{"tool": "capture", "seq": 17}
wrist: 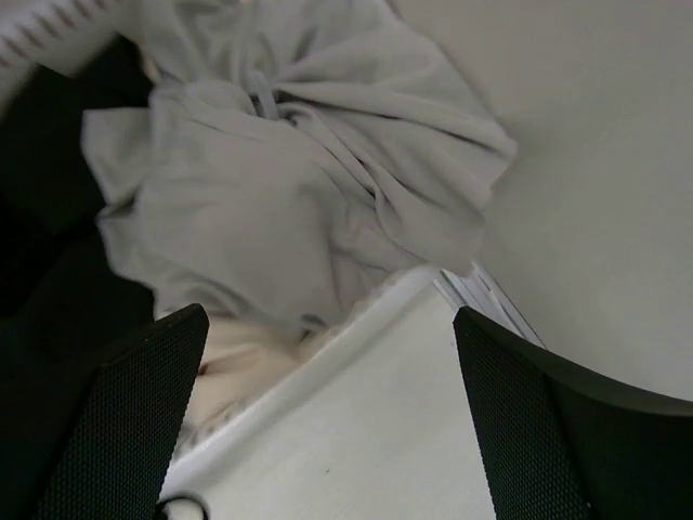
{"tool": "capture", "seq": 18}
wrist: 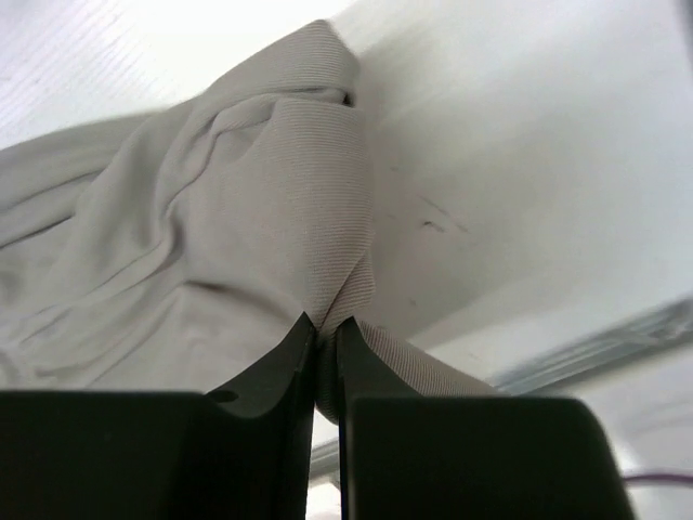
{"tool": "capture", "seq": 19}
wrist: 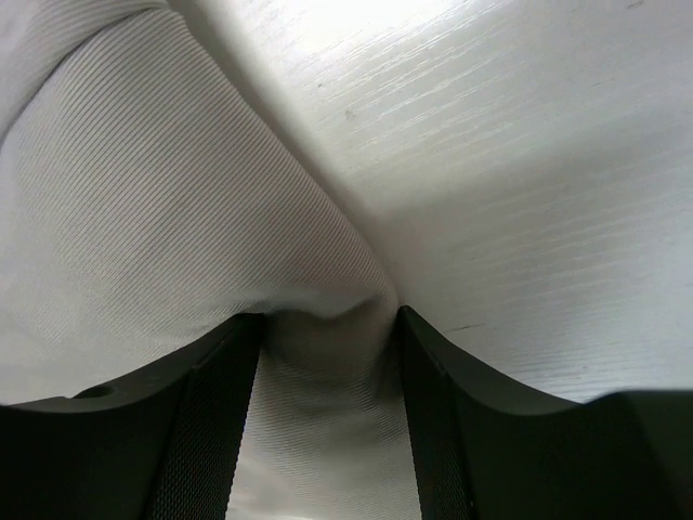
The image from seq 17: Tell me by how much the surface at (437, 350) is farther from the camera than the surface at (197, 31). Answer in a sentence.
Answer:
Subtracting the depth of the surface at (197, 31) from that of the surface at (437, 350) gives 128 millimetres.
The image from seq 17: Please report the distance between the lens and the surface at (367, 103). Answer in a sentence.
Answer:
The photo places the surface at (367, 103) at a depth of 251 millimetres.
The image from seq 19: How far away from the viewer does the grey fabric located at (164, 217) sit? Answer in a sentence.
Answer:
The scene depth at the grey fabric located at (164, 217) is 123 millimetres.
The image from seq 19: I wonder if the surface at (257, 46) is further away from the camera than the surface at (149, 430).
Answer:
yes
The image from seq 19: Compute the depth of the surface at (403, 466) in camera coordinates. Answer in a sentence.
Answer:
The camera sees the surface at (403, 466) at a depth of 173 millimetres.
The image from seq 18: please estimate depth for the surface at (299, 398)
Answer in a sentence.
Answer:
The estimated depth of the surface at (299, 398) from the camera is 72 millimetres.
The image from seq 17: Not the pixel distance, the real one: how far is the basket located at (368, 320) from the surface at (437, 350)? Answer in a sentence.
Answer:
Measured point to point, the basket located at (368, 320) and the surface at (437, 350) are 174 millimetres apart.
